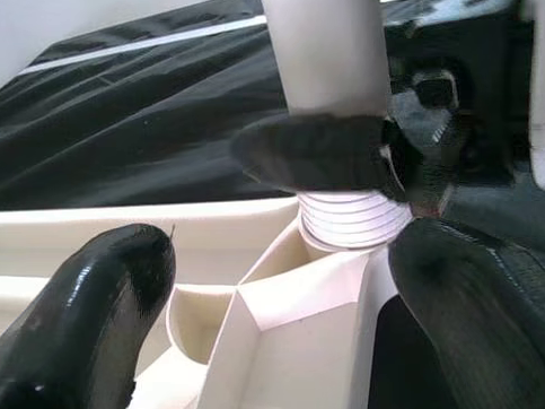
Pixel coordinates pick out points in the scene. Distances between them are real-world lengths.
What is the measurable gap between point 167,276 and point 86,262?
0.92 inches

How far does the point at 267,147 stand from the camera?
16.0 cm

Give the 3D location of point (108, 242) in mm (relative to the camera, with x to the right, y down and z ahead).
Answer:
(-29, 7, 81)

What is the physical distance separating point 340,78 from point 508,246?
8.3cm

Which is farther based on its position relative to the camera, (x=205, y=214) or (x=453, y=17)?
(x=205, y=214)

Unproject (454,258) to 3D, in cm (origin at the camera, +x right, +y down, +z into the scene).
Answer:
(3.0, 0.9, 7.8)

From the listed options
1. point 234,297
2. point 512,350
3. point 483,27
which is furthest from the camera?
point 234,297

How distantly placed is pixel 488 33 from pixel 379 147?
0.121ft

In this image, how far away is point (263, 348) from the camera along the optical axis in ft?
0.640

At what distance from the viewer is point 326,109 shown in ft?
0.491

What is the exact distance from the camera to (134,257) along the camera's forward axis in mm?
81

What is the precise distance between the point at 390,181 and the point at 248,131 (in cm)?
5.9

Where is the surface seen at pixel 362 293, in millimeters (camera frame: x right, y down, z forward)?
(36, 35, 182)

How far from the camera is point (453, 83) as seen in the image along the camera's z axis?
0.414ft

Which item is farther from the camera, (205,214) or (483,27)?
(205,214)

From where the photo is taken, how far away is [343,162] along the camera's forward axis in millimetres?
141

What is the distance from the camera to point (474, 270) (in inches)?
2.85

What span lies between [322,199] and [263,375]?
0.076 m

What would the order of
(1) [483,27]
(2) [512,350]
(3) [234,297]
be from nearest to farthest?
(2) [512,350] → (1) [483,27] → (3) [234,297]

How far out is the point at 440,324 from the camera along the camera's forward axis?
8.4 cm

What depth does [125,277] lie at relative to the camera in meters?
0.075

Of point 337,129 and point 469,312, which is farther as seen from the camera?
point 337,129
